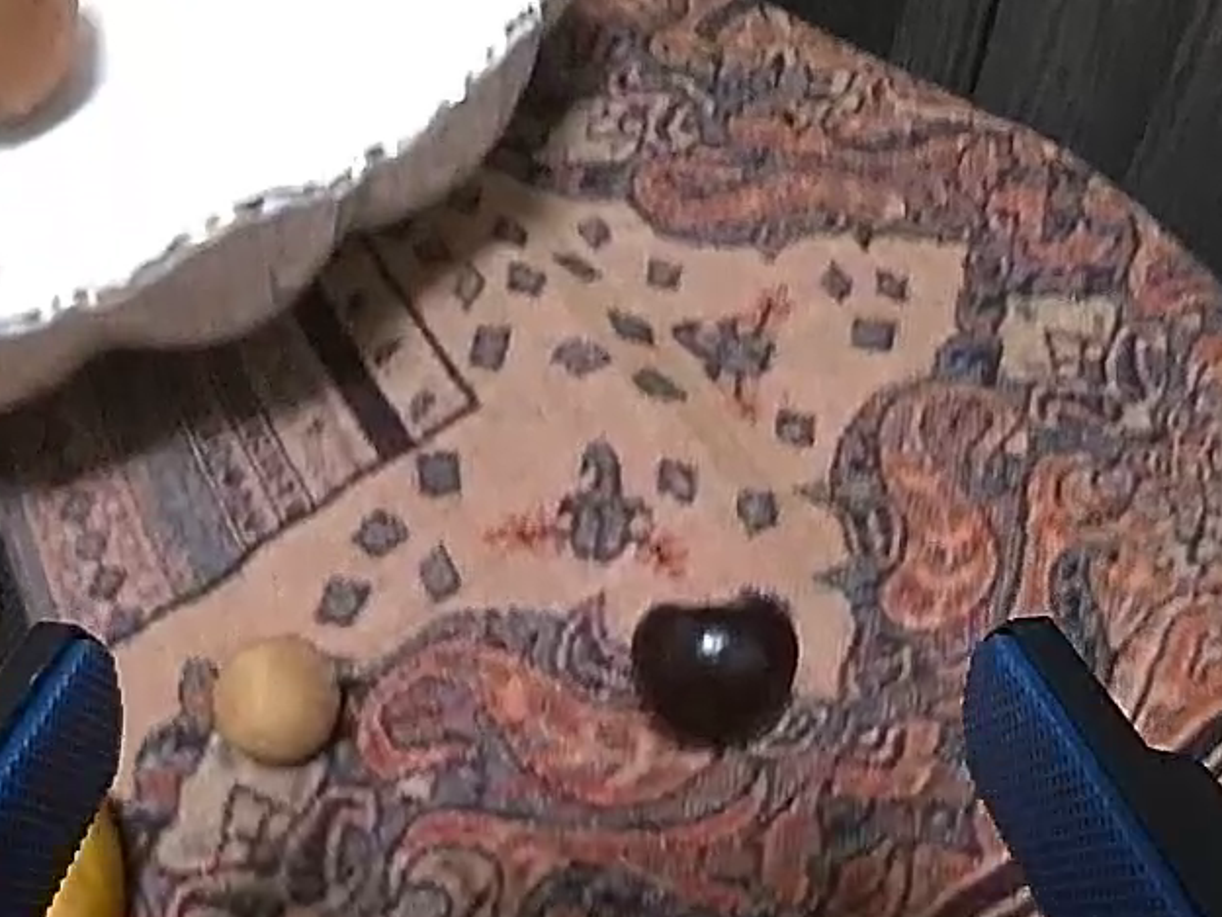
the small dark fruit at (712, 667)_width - 0.027 meters
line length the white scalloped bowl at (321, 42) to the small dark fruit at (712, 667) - 0.206 meters
